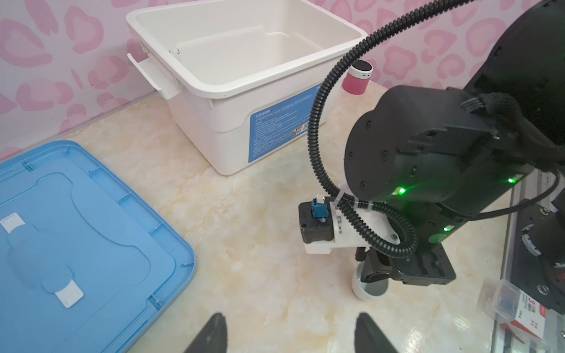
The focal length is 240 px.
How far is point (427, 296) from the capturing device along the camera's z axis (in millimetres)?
331

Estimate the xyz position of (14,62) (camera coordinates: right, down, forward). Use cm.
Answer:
(-40.2, -16.1, 38.2)

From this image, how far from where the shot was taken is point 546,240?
361 millimetres

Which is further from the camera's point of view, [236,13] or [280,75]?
[236,13]

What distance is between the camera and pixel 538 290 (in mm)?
344

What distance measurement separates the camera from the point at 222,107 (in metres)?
0.304

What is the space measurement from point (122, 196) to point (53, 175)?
11.7 centimetres

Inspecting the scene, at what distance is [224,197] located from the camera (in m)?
0.398

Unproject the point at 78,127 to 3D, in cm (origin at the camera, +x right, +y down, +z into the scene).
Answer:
(-38.9, -8.7, 47.8)

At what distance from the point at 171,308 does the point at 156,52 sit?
0.294 meters

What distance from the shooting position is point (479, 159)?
0.145 metres

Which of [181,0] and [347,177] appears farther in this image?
[181,0]

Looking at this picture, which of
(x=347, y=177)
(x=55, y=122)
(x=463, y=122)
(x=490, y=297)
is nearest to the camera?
(x=463, y=122)

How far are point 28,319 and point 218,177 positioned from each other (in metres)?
0.270

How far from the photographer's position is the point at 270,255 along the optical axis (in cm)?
34.5

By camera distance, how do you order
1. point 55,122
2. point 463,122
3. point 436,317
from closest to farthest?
1. point 463,122
2. point 436,317
3. point 55,122

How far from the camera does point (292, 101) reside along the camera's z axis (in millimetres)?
390

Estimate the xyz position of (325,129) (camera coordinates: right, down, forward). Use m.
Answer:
(0.094, -0.095, 0.534)

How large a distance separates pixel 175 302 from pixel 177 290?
0.020 m

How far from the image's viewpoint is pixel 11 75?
15.16 inches

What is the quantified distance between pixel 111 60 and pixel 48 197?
266mm

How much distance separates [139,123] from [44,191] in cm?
18.0

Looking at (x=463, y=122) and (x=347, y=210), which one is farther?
(x=347, y=210)
